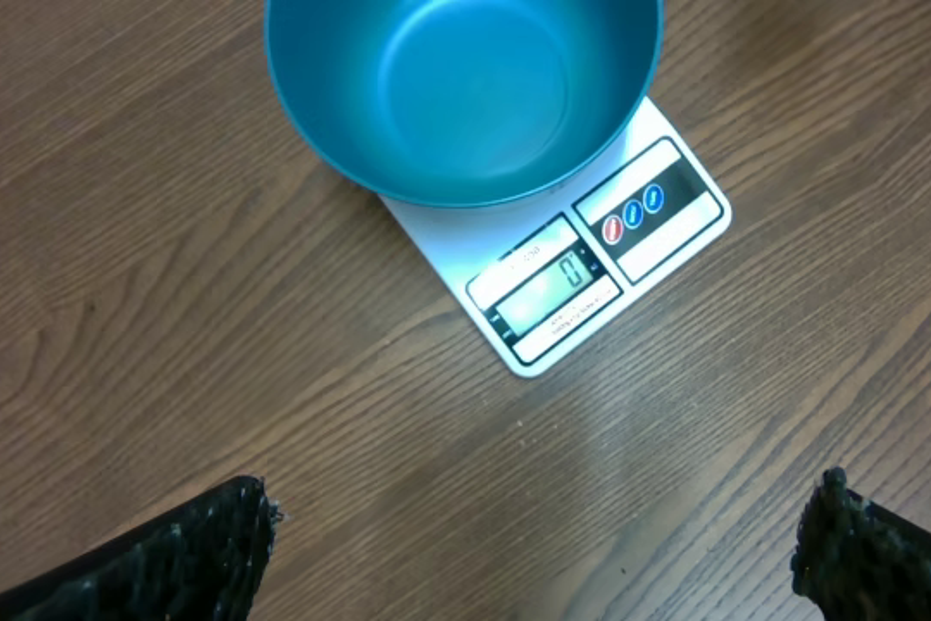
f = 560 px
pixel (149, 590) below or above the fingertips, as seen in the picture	below
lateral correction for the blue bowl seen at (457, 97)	left
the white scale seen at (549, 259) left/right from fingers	right by 0.2 centimeters
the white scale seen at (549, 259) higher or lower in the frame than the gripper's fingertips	higher
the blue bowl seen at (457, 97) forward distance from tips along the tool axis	24.6 centimeters
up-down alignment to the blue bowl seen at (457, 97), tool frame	up by 4.4 centimeters
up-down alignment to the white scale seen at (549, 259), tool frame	down by 3.6 centimeters
